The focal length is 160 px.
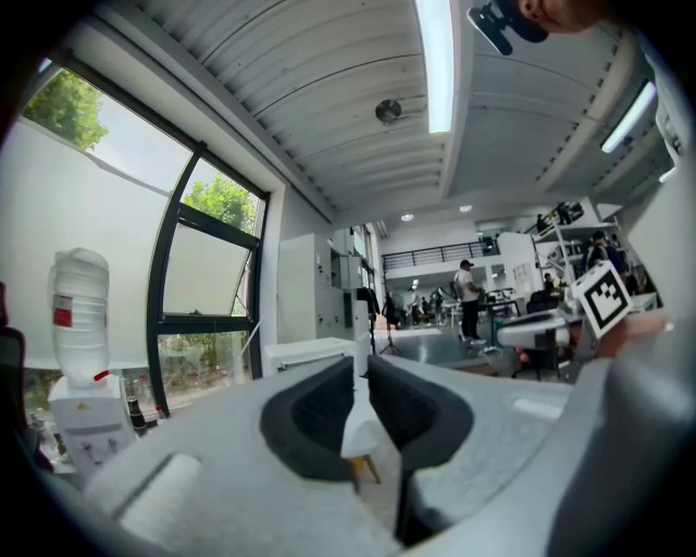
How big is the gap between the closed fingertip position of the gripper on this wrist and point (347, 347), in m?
0.734

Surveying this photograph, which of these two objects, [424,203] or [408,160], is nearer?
[408,160]

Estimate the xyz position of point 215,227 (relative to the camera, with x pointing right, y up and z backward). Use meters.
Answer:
(-1.198, 0.417, -1.115)

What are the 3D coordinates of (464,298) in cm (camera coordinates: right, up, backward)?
(193.1, -39.1, -263.7)

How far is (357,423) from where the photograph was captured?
49.5 centimetres

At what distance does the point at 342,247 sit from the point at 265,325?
6.887ft

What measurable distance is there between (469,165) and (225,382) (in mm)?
3645

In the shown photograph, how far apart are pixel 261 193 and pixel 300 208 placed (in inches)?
19.86

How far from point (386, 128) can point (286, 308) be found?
6.453ft

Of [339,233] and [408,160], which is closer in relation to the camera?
[408,160]

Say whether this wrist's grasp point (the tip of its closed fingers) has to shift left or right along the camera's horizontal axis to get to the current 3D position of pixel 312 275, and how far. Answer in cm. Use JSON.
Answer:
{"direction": "left", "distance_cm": 36.9}

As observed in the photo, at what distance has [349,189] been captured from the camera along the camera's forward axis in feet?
7.268

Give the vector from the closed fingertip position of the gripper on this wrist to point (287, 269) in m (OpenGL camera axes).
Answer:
(-0.631, 0.122, -1.300)

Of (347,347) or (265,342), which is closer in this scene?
(347,347)

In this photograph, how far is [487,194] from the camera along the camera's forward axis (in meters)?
1.966

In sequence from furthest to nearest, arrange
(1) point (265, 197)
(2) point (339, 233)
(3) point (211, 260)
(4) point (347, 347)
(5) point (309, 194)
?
(2) point (339, 233)
(5) point (309, 194)
(1) point (265, 197)
(3) point (211, 260)
(4) point (347, 347)

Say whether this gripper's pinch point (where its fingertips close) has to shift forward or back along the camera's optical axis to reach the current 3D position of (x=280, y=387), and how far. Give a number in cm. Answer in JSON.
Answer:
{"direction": "back", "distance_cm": 4.9}

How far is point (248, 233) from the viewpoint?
59.75 inches

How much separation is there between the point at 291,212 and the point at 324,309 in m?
1.171

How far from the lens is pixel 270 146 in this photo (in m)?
1.244

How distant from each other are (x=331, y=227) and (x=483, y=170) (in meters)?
2.510

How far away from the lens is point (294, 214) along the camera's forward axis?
1777 mm

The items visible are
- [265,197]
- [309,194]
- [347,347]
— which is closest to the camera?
[347,347]

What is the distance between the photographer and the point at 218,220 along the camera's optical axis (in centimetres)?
112.6

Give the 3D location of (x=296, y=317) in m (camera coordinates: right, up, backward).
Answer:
(-0.503, -0.334, -1.296)

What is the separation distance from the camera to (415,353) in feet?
8.565

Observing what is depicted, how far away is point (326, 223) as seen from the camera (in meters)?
2.599
